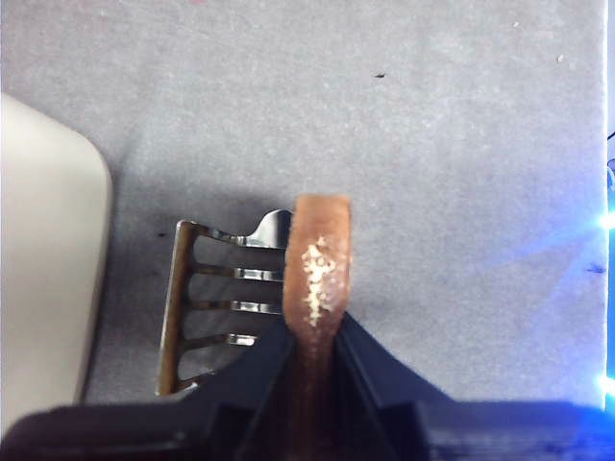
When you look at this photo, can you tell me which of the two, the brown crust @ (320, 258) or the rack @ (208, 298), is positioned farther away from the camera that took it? The rack
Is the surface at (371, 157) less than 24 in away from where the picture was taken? Yes
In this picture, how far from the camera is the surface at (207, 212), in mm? About 280 mm
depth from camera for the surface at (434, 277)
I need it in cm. About 25.0 cm
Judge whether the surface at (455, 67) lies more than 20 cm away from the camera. Yes
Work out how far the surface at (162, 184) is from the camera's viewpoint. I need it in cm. About 28.8 cm
